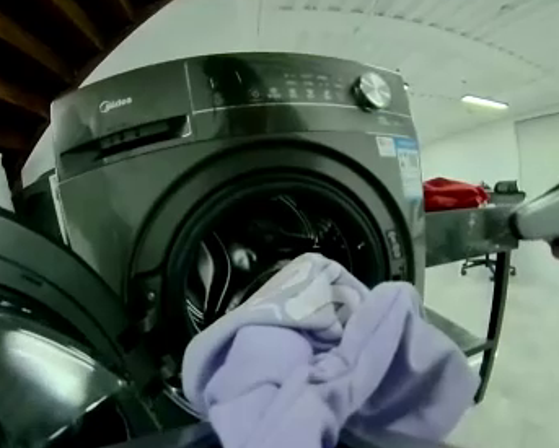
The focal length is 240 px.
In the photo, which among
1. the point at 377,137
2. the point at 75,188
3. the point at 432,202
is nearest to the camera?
the point at 75,188

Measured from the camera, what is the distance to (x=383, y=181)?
0.400 m

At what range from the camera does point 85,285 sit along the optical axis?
0.212 meters

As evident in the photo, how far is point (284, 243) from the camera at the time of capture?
0.824 metres

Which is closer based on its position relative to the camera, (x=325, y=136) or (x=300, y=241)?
(x=325, y=136)

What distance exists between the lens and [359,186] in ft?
1.308

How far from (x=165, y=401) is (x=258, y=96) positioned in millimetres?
460

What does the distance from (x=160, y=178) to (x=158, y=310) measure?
18.1cm

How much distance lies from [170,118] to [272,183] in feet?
0.540

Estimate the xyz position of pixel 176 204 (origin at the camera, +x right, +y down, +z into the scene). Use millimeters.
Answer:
(-135, -30, 322)

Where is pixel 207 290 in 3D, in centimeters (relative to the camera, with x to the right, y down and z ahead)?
(-23.1, 20.6, 74.9)

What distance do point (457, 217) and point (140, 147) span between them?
29.26 inches

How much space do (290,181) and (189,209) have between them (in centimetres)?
14.8

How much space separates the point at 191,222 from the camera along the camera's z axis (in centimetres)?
33.2

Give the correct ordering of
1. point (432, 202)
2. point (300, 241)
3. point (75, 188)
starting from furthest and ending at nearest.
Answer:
point (300, 241) > point (432, 202) > point (75, 188)

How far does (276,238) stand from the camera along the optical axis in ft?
2.685

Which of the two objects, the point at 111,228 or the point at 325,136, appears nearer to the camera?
the point at 111,228

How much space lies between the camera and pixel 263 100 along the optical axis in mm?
347

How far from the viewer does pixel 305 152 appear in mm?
371

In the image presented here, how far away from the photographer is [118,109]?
305 mm

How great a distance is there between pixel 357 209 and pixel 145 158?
318mm

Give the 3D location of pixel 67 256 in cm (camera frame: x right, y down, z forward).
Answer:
(-20.9, 1.9, 20.1)
